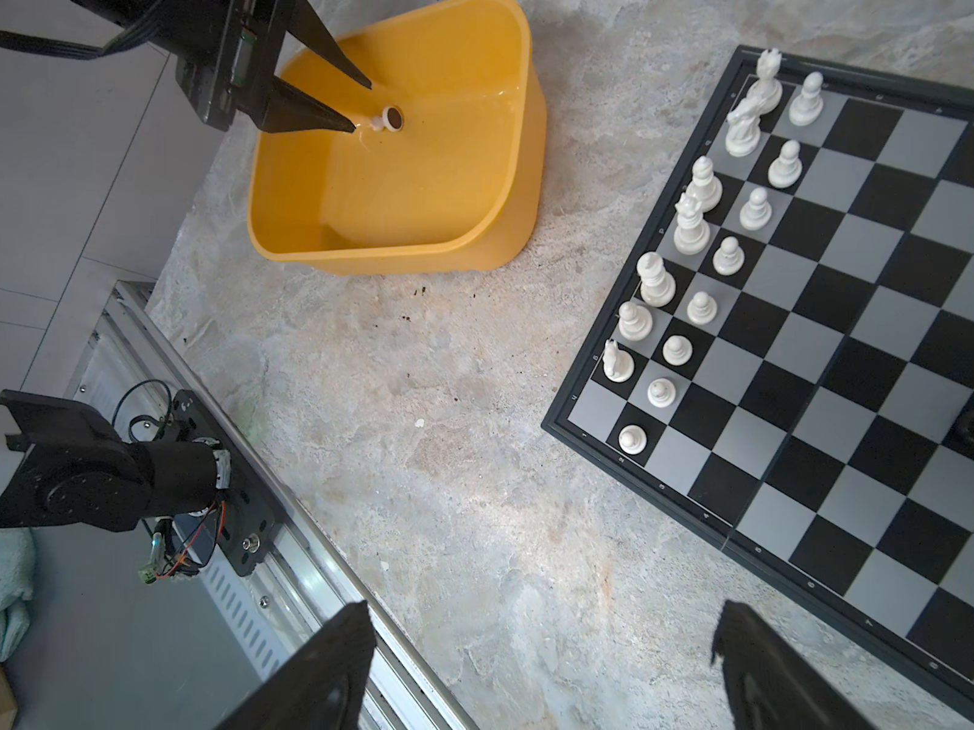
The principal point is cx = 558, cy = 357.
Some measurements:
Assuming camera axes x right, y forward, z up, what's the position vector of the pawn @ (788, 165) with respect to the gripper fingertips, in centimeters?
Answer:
(13.4, 12.6, 16.5)
